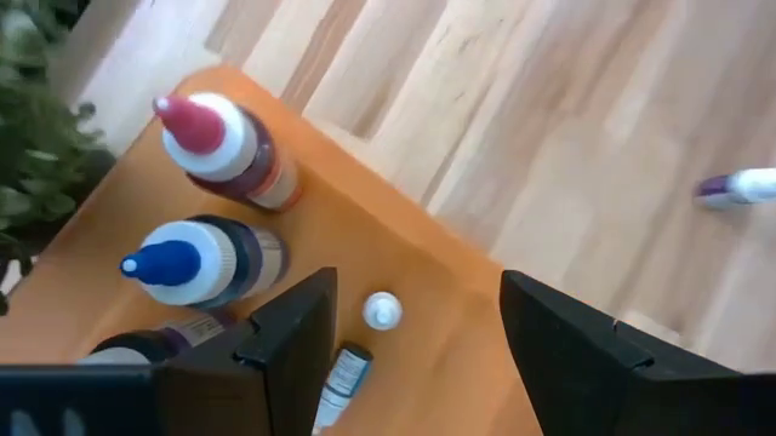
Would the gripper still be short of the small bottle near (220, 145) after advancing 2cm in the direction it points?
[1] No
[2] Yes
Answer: 2
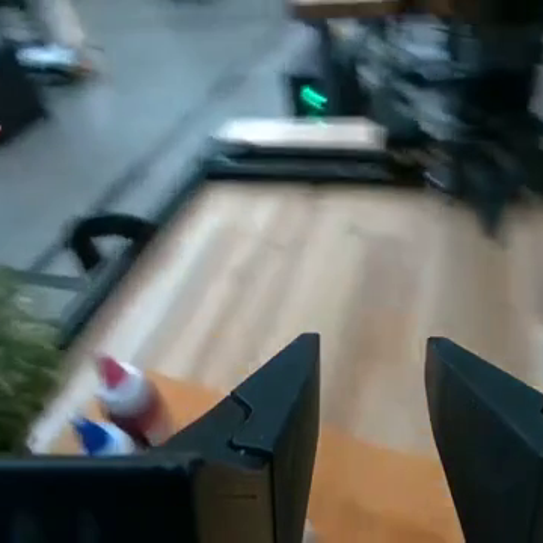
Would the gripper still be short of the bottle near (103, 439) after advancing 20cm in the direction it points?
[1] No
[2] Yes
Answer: 1
